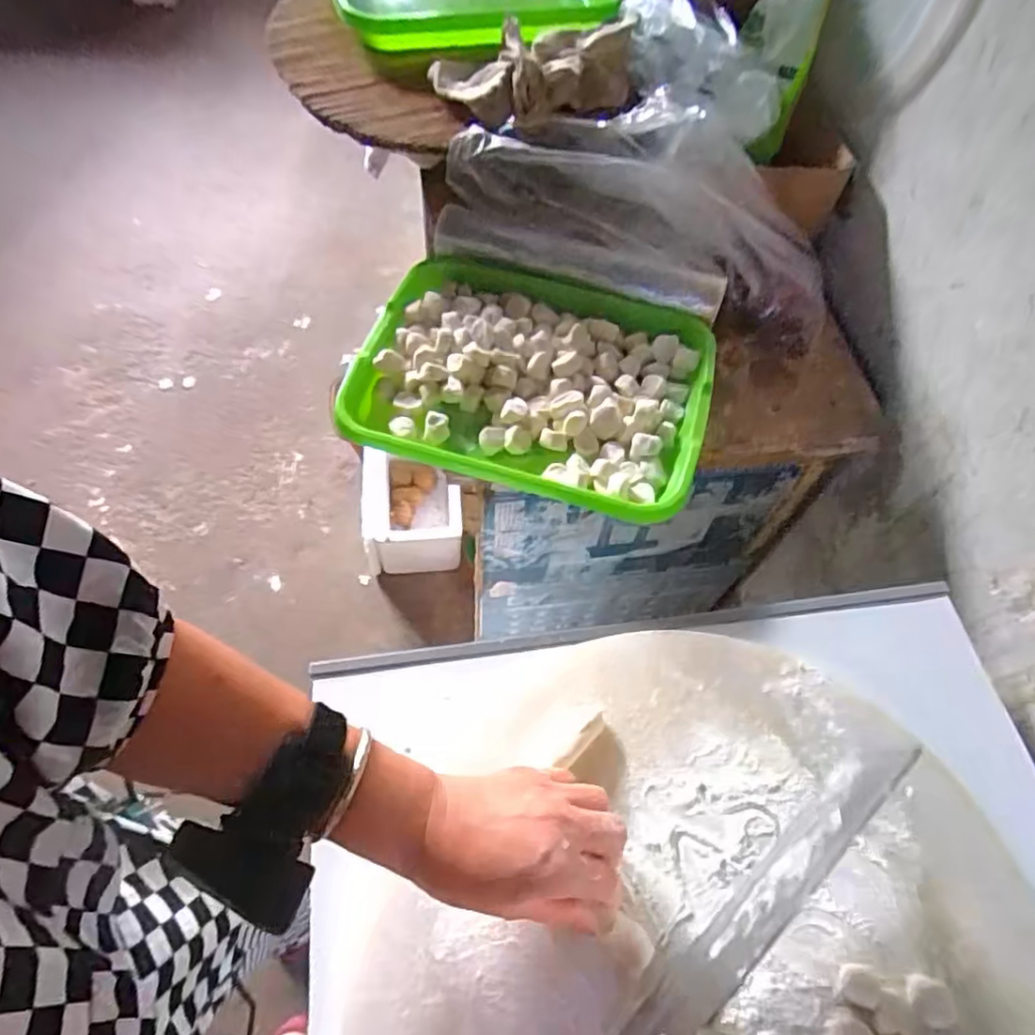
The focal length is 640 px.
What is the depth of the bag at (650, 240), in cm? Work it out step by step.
Endpoints: (447, 162), (820, 268)
Real span ≈ 37.2 cm
Apparent span = √((820 - 447)² + (268 - 162)²) = 388 px
Distance from the camera = focal length · real span / apparent span = 640 · 37.2 / 388 = 61.4 cm
